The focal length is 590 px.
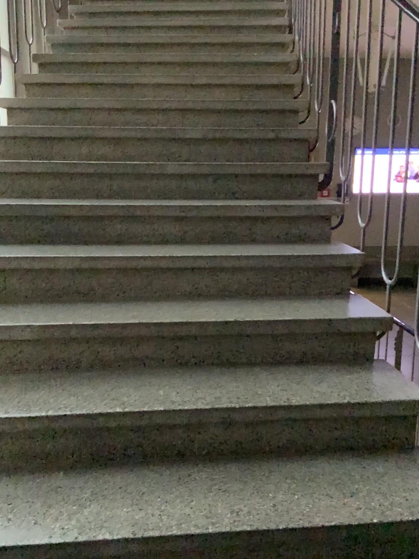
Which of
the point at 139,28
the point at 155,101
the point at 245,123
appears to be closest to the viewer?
the point at 245,123

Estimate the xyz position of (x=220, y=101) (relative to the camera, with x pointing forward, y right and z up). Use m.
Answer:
(3.21, 0.06, 0.96)

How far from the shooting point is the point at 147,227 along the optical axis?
2399 millimetres

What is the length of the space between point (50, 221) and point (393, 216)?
131 cm

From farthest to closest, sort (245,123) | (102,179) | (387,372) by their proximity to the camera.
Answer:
(245,123), (102,179), (387,372)

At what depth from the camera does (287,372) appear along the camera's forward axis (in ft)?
5.95

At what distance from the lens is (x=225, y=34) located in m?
4.02

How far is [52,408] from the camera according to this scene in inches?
60.9

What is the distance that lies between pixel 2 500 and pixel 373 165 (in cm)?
151

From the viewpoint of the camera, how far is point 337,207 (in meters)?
2.42

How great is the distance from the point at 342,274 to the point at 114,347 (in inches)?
34.6

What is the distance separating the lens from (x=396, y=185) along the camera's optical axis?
196 centimetres

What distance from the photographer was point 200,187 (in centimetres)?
260

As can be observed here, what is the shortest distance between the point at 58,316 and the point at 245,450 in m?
0.72

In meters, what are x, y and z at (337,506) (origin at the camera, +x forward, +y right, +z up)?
(1.36, 0.30, -0.52)

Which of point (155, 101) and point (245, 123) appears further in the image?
point (155, 101)

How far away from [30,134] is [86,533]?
208 cm

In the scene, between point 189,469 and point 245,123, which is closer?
point 189,469

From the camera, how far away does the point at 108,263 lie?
2.11 meters

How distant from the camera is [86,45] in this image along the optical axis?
3931 millimetres

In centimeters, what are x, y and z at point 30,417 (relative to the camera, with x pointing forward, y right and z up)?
(151, -46, -35)

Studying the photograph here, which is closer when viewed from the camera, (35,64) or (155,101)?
(155,101)

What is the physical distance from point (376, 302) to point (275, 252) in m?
0.40
